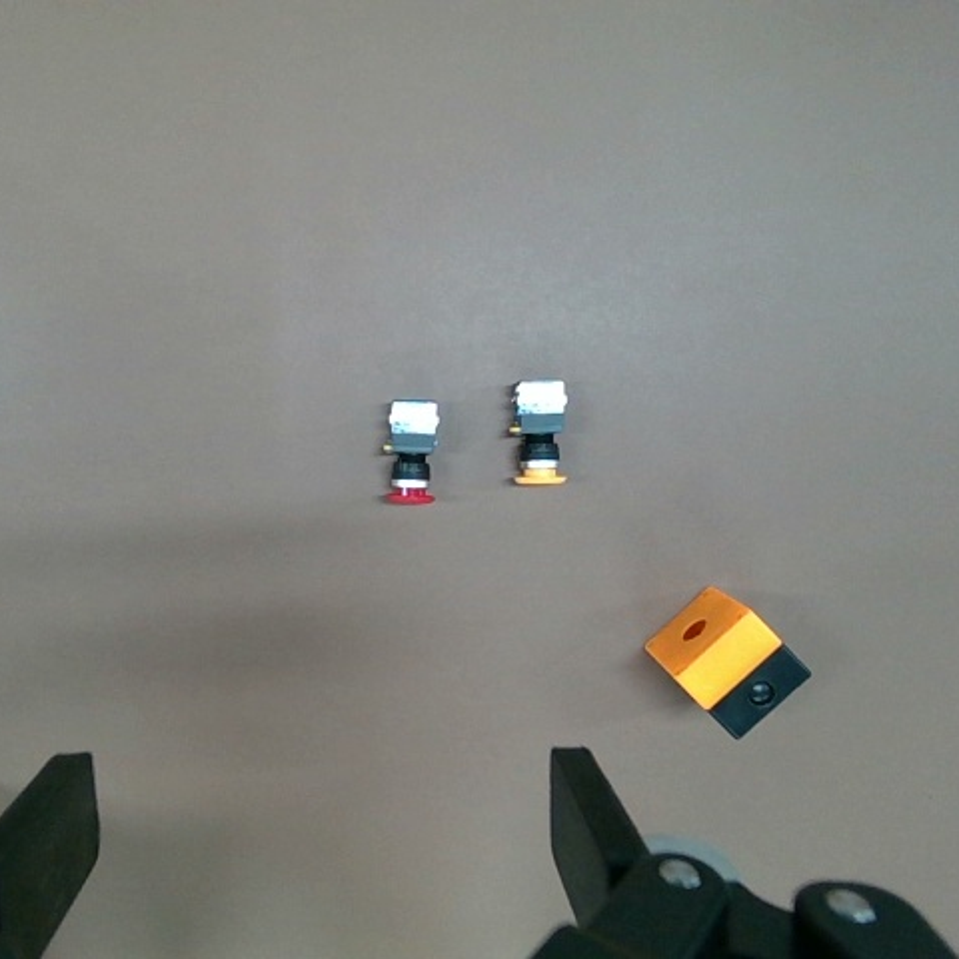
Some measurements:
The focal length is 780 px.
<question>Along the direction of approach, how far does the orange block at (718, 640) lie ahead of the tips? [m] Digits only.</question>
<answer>0.360</answer>
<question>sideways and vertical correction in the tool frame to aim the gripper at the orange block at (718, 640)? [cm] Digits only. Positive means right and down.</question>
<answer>25.3, 9.2</answer>
